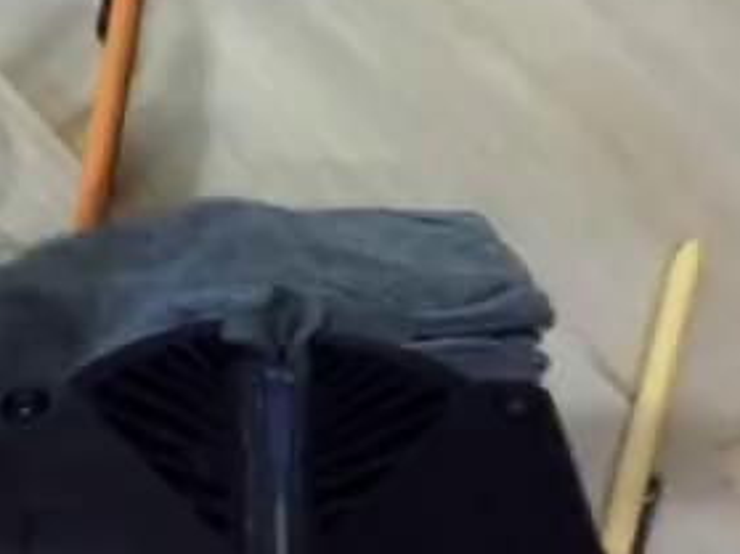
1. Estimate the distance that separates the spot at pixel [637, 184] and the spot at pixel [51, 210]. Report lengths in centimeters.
About 21.9 centimeters, straight-line.
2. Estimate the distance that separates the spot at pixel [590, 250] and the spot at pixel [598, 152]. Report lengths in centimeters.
About 3.7 centimeters, straight-line.
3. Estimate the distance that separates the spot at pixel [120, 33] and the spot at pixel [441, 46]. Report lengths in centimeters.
About 12.2 centimeters, straight-line.
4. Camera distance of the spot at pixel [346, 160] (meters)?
It's roughly 0.366 meters from the lens.
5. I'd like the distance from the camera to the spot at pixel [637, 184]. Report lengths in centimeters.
Approximately 37.0 centimeters.
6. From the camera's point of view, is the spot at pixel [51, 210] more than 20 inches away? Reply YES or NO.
NO
